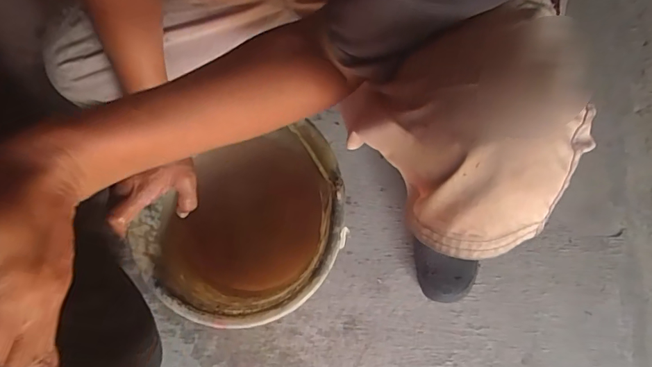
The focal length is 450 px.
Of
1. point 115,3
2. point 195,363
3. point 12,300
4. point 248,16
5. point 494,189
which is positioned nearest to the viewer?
point 12,300

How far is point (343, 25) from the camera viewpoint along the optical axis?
0.329 m

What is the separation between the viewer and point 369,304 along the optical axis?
77.1 centimetres

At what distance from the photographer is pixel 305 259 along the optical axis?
74.2cm

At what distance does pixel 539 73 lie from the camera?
0.267 m

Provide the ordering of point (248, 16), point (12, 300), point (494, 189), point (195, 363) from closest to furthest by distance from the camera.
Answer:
point (12, 300) < point (494, 189) < point (248, 16) < point (195, 363)

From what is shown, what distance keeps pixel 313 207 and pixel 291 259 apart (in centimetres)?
10.6

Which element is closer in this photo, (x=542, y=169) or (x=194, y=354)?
(x=542, y=169)

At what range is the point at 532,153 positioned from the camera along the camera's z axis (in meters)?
0.260

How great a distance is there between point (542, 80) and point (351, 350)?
23.64 inches

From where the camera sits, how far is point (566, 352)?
0.755 metres

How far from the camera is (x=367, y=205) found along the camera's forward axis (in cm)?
81.0

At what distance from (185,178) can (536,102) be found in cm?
43.4

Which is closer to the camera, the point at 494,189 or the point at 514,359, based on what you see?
the point at 494,189

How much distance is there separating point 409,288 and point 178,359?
405mm

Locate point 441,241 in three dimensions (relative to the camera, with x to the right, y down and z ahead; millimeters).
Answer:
(77, 38, 295)

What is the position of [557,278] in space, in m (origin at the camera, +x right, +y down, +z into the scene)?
(0.408, 0.168, 0.786)

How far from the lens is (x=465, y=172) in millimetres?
265

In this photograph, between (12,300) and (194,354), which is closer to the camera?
(12,300)

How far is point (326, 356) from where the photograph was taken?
74.7 centimetres

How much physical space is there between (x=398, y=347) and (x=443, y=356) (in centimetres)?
7.6

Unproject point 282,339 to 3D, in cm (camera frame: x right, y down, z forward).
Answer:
(-7.4, 26.4, 75.3)

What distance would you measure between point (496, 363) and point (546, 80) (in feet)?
2.049
